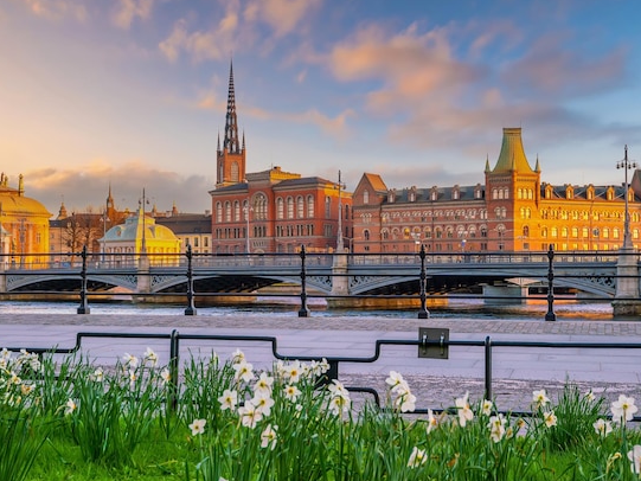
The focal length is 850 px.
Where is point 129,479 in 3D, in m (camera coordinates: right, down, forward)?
(-0.84, 1.05, 3.76)

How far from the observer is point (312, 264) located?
55.8 m

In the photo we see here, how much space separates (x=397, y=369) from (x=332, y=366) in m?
2.72

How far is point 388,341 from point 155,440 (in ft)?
4.36

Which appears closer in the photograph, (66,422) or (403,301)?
(66,422)

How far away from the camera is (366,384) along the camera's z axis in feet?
21.9

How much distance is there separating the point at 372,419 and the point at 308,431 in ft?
0.91

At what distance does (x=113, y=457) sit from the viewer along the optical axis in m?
3.93

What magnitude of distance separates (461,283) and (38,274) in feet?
69.6

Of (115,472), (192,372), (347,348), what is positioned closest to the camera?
(115,472)

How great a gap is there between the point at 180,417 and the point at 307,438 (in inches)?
59.5

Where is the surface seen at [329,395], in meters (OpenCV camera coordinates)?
(0.04, 0.71, 3.87)

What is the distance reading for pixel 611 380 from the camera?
262 inches

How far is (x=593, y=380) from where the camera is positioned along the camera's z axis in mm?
6645

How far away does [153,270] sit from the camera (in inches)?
1909

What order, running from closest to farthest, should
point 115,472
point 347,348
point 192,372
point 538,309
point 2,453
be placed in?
1. point 2,453
2. point 115,472
3. point 192,372
4. point 347,348
5. point 538,309

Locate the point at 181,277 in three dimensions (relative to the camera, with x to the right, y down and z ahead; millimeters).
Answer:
(-7185, 1937, 44149)

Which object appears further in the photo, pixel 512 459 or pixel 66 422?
pixel 66 422

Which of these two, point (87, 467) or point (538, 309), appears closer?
point (87, 467)

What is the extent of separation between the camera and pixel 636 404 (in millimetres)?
5673

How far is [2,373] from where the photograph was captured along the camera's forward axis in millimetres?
4545

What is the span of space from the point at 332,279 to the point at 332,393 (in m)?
41.2

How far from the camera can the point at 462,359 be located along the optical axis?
8105mm
